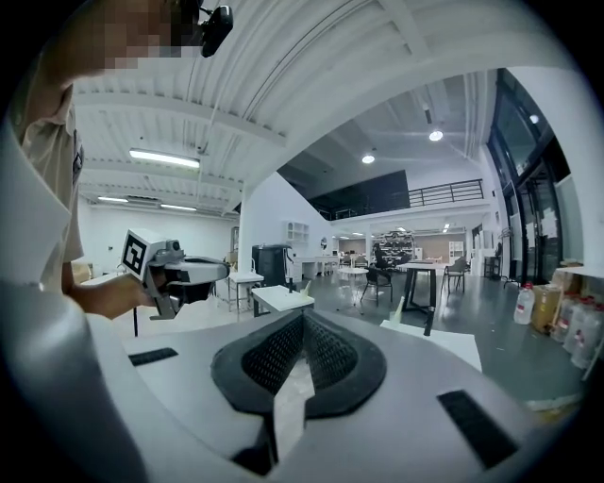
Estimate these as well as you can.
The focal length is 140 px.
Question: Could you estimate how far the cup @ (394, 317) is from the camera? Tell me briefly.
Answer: It's 0.79 m away.

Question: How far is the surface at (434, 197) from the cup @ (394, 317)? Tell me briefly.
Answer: My estimate is 6.86 m.

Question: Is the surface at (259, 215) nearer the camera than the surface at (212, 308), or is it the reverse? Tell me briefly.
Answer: Pretty sure it's the surface at (212, 308).

